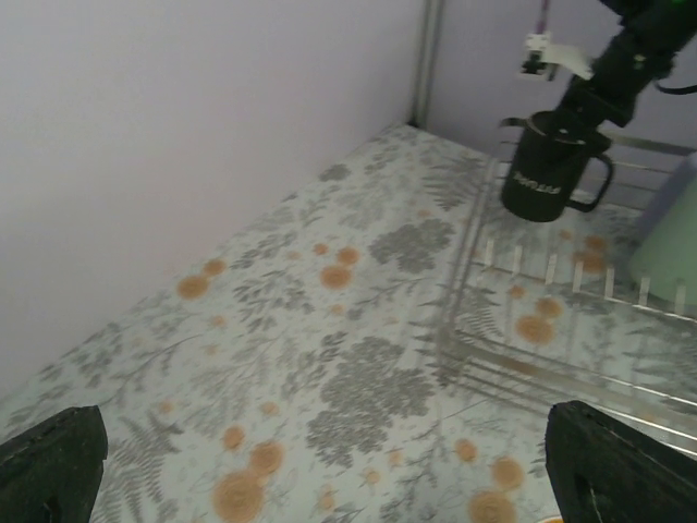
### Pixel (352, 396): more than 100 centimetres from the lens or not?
No.

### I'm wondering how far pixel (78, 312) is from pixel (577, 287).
58.4 centimetres.

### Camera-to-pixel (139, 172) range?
48.0 centimetres.

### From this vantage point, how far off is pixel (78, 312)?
49.7 centimetres.

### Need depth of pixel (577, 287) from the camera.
59.5 centimetres.

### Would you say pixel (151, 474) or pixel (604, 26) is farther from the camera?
Pixel (604, 26).

